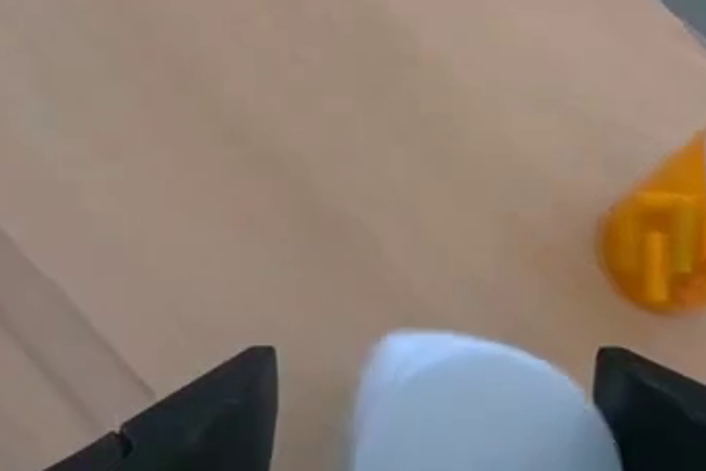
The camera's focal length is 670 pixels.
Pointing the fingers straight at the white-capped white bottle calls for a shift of 0.003 meters right and 0.003 meters down.
